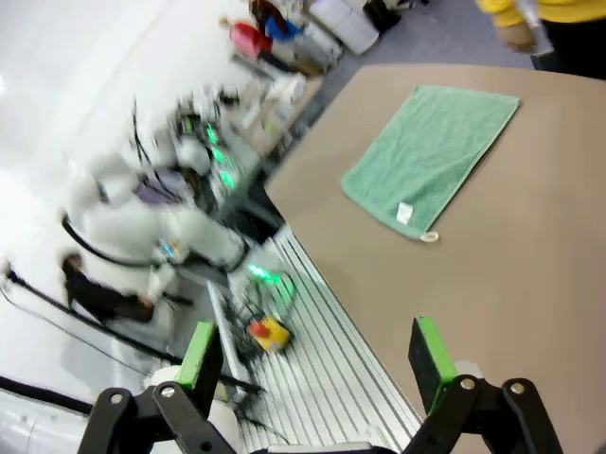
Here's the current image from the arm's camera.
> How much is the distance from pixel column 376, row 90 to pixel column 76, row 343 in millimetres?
The distance is about 1525 mm.
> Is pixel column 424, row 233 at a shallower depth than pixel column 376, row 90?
Yes
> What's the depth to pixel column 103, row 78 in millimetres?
I'd say 4050 mm.
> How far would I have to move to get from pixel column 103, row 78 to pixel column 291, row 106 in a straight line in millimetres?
Around 3725 mm, point to point.
